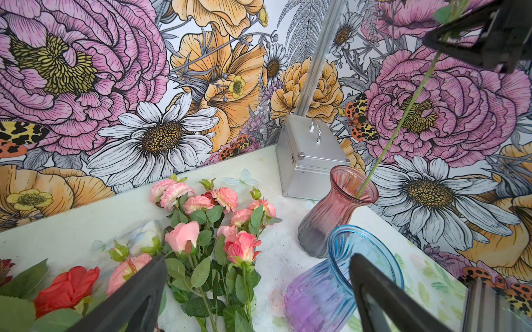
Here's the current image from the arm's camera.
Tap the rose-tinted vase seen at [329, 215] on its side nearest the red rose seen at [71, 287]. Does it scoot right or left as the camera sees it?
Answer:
right
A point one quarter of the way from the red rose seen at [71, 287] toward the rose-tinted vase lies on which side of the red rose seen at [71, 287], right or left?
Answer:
right
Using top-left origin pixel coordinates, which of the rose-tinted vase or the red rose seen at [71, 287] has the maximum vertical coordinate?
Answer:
the red rose
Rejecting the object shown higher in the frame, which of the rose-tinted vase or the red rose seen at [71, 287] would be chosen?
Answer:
the red rose
